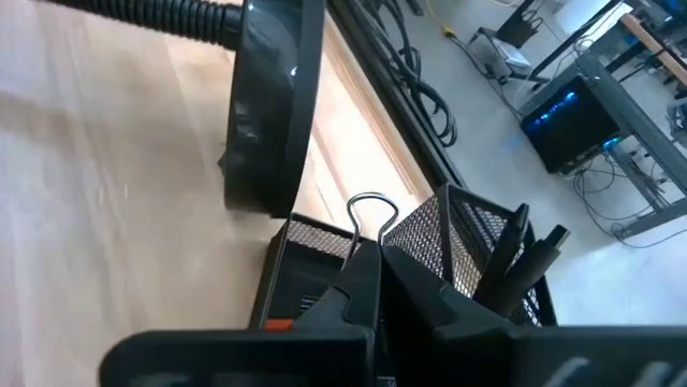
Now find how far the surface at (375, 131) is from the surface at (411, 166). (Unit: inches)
roughly 1.7 inches
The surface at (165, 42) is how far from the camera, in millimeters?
roughly 247 millimeters
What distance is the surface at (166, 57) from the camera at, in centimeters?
roughly 24.0 centimeters
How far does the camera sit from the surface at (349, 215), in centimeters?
roughly 24.3 centimeters
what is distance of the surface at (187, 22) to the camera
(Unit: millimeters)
roughly 158 millimeters
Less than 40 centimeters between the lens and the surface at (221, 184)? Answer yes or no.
yes
